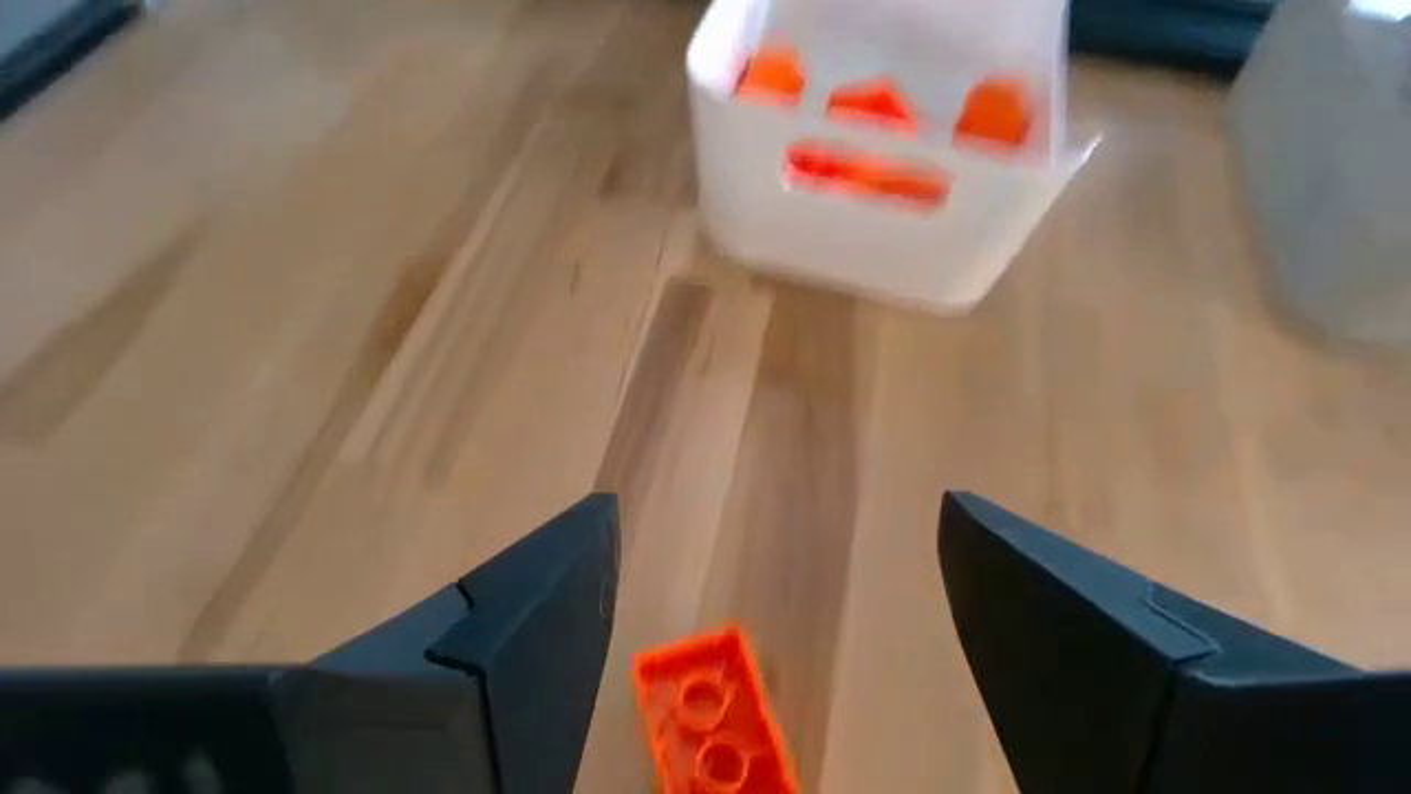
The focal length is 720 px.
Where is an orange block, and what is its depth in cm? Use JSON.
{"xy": [711, 717], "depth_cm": 17.9}
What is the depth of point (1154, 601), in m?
0.07
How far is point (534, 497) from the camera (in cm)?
23.2
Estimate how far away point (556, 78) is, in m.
0.36
